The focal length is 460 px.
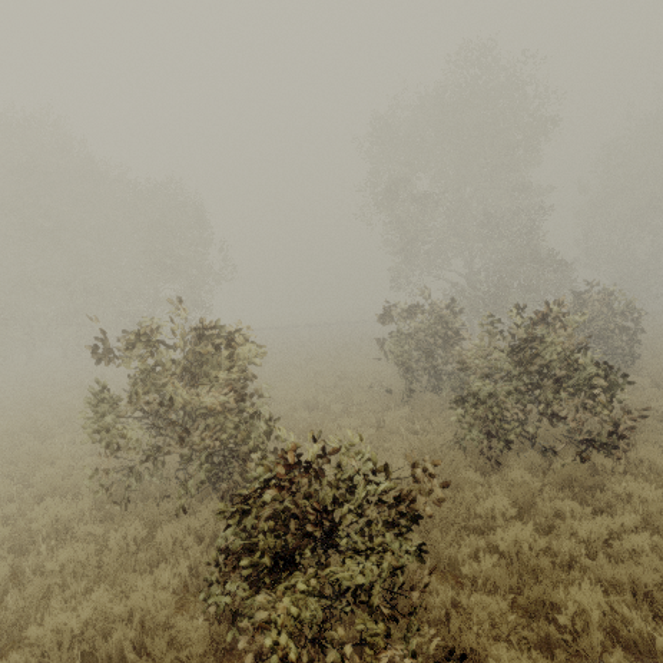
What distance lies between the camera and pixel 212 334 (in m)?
7.49

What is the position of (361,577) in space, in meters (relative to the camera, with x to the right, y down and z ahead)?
(0.23, 2.02, 4.10)

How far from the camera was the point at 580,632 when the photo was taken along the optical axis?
5293 mm

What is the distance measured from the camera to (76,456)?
36.5 feet

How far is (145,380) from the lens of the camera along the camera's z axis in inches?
283

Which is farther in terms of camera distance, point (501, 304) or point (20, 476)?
point (501, 304)

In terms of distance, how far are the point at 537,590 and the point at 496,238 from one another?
23.2 metres

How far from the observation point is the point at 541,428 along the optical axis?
1100cm

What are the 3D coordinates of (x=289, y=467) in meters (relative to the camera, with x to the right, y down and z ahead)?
(-0.38, 1.15, 4.11)

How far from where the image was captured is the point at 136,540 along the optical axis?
7534 millimetres

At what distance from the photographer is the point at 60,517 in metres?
7.58

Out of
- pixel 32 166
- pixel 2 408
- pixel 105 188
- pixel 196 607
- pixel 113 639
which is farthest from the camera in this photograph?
pixel 105 188

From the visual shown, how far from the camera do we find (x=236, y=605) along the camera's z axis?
4714mm

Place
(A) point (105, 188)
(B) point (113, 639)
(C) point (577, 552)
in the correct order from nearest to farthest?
(B) point (113, 639) < (C) point (577, 552) < (A) point (105, 188)

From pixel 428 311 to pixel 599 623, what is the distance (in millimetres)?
9437

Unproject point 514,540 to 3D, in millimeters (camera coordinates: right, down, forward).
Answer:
(2501, 2843, 6959)

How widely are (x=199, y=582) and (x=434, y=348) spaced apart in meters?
10.5

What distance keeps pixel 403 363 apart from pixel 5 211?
23876 mm

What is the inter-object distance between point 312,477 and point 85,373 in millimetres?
24057

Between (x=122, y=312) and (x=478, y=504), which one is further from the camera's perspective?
(x=122, y=312)

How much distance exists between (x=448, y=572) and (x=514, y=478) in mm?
2456

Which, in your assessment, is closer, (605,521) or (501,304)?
(605,521)
